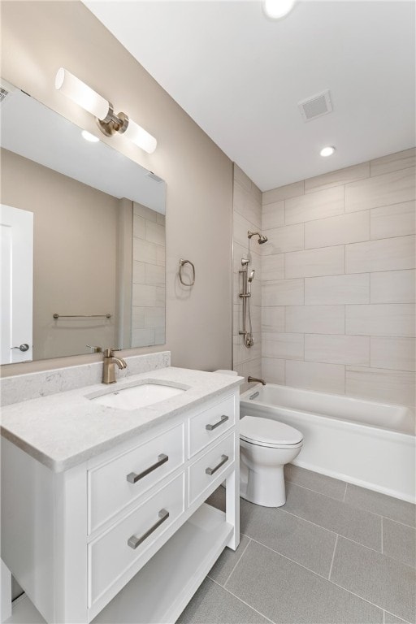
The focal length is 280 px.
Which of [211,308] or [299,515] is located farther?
[211,308]

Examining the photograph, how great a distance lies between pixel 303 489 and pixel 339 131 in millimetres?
2642

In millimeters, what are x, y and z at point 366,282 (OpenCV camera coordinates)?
(1443, -271, 2516)

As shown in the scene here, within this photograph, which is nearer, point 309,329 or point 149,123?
point 149,123

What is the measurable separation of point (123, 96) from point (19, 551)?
1938 millimetres

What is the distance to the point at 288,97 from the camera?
5.90 ft

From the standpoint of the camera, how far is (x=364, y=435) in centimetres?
193

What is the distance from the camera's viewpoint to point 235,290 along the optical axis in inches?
99.9

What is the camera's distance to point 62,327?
1.17 m

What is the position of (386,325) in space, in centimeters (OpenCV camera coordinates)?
(157, 12, 243)

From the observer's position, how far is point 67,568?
2.14ft

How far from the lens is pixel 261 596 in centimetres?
116

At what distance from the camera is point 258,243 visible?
9.59 feet

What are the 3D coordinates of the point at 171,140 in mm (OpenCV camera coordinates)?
(-239, -1108, 1784)

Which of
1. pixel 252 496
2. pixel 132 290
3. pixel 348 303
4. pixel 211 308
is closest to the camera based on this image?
pixel 132 290

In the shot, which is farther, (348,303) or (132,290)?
(348,303)

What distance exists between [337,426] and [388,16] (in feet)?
7.72

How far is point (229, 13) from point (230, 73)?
0.31m

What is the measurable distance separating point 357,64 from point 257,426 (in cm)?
225

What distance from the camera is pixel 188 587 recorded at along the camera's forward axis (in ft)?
3.51

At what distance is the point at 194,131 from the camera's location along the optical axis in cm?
202

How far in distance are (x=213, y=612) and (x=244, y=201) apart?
2.85 m

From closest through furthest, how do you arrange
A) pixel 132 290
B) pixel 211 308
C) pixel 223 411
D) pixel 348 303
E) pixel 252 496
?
pixel 223 411
pixel 132 290
pixel 252 496
pixel 211 308
pixel 348 303
